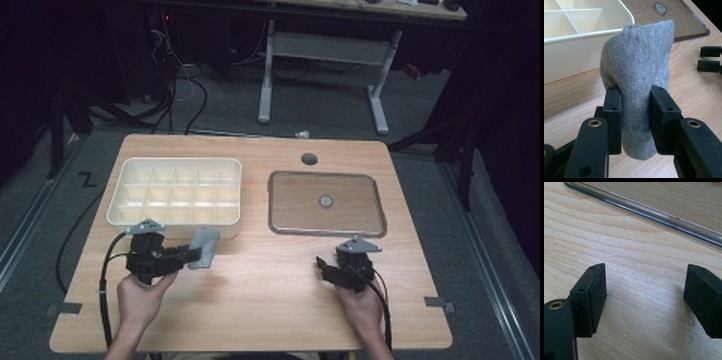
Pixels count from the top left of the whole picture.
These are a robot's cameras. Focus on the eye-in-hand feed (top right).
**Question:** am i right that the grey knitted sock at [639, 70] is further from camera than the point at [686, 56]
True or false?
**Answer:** false

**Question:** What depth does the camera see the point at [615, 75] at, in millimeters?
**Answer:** 90 millimeters

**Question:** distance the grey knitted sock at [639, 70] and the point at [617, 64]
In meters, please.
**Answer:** 0.012 meters

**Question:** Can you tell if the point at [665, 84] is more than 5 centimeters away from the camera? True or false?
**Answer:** true

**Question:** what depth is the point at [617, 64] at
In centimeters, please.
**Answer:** 8.6 centimeters

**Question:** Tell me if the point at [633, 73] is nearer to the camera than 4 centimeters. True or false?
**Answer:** false

